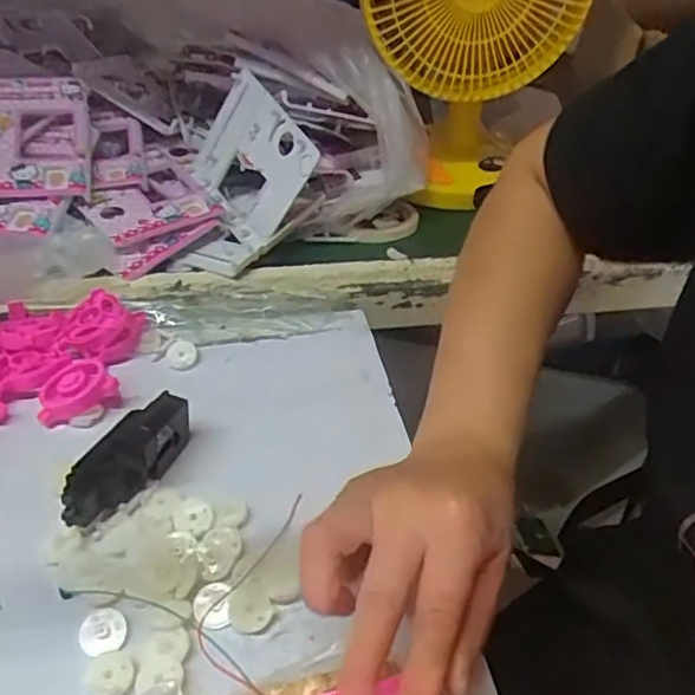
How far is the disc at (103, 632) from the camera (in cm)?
33.7
